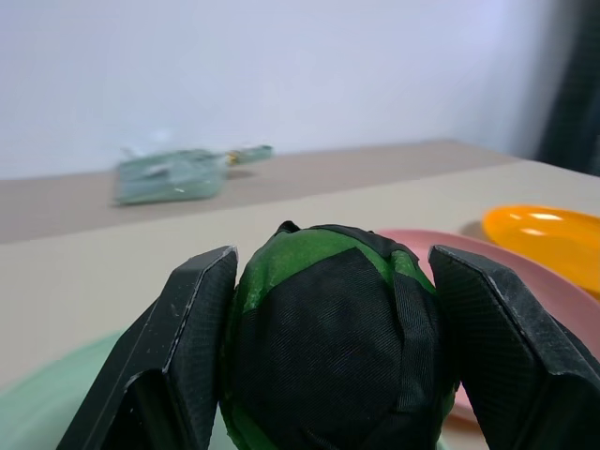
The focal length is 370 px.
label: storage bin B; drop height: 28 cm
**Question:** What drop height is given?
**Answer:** 28 cm

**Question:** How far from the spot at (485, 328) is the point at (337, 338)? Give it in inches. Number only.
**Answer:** 1.1

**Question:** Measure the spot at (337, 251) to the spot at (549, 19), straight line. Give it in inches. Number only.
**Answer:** 48.0

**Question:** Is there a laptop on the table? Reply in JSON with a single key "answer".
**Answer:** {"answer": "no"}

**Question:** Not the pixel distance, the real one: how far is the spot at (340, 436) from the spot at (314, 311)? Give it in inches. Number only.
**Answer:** 0.9

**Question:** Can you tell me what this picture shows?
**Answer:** A dark gripper holds a rounded green and black fabric item above a table with colorful plates, with a pale green package lying farther back.

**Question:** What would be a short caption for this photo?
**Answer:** Gripper holding a fabric-wrapped bundle

